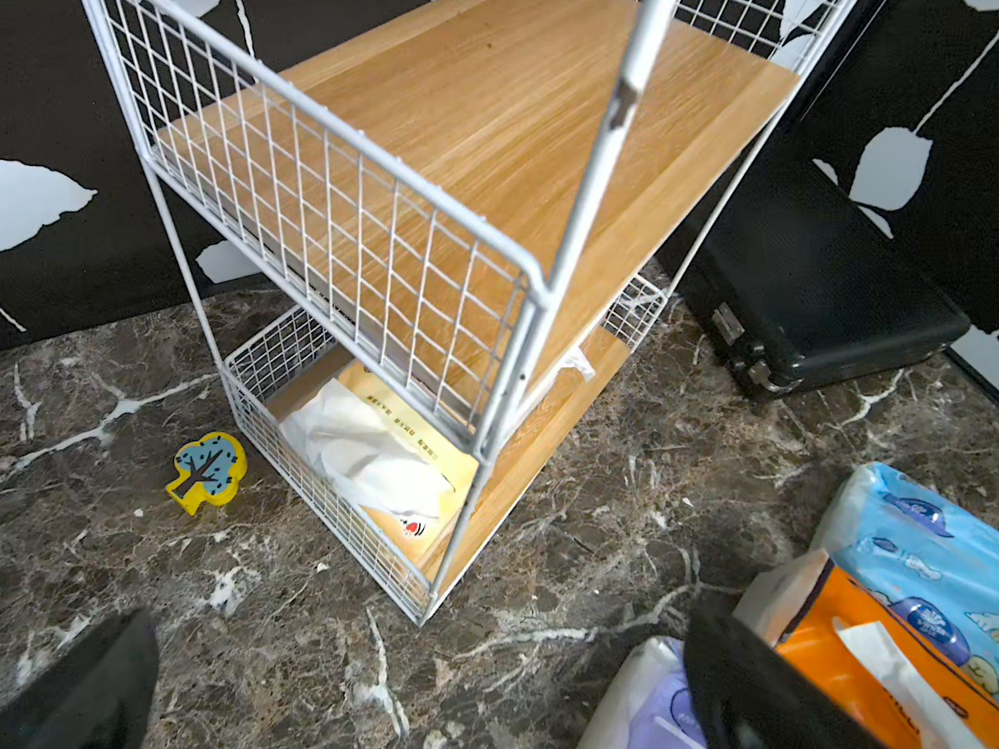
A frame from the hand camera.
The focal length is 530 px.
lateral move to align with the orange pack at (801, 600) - 226 mm to the right
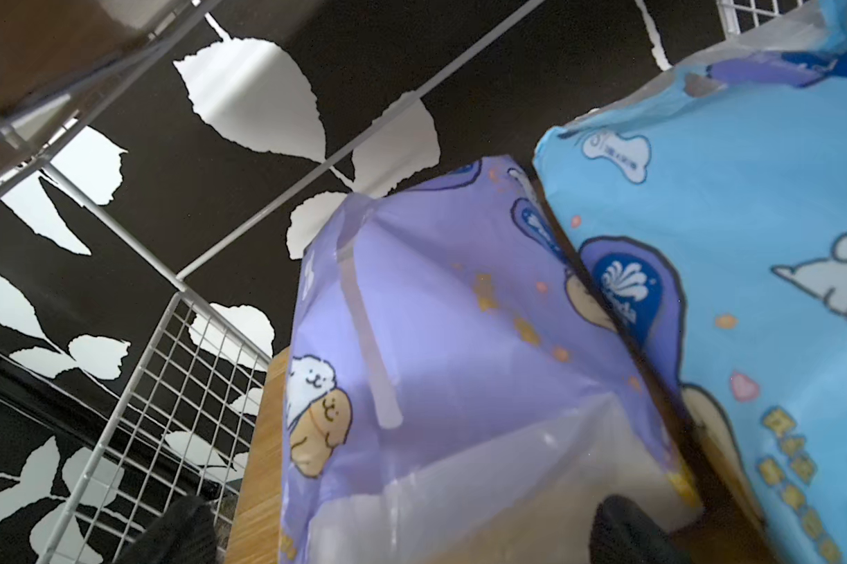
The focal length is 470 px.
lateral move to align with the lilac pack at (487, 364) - 20 mm to the right
